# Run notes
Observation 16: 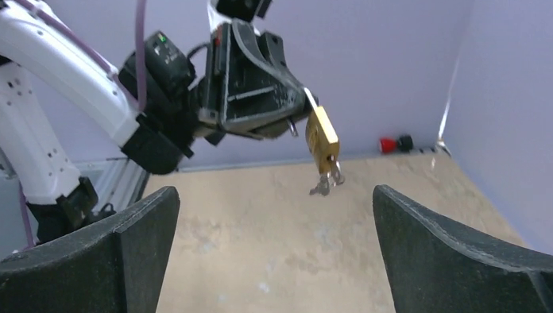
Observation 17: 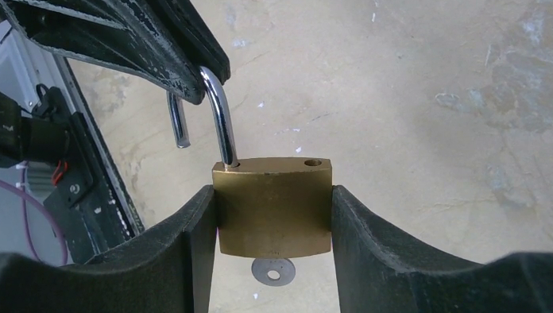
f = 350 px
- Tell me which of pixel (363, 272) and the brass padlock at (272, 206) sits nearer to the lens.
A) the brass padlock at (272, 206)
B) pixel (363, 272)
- B
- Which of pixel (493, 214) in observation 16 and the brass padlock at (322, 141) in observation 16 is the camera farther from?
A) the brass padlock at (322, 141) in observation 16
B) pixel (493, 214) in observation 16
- B
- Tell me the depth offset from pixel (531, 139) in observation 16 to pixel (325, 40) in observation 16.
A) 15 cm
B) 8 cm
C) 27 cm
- A
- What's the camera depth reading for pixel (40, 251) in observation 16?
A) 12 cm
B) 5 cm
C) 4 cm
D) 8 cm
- D
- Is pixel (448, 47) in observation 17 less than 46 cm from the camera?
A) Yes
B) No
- A
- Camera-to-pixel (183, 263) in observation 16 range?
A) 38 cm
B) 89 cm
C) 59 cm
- C
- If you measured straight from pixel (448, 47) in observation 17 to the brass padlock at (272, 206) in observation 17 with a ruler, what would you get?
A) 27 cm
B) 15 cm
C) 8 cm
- A
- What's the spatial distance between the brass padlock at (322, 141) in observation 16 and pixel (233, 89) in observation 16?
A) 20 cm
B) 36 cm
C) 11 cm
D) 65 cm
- C
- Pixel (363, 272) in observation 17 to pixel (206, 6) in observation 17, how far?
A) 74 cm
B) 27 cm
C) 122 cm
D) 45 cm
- D
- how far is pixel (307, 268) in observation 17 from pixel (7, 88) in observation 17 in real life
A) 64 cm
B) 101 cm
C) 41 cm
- A
